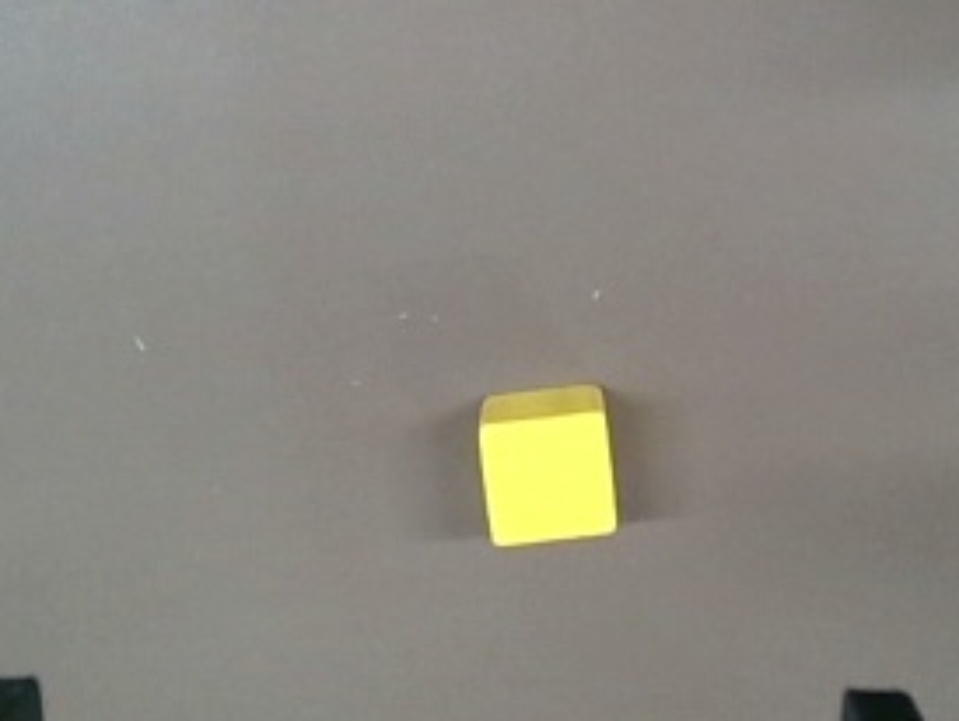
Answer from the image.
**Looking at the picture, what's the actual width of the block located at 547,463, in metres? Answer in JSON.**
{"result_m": 0.051}

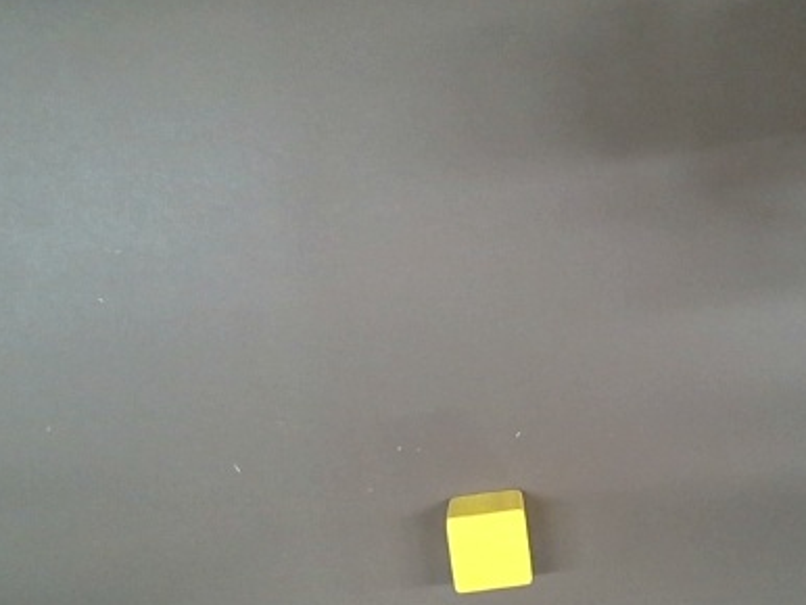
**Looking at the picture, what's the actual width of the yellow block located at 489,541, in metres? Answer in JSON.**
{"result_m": 0.051}

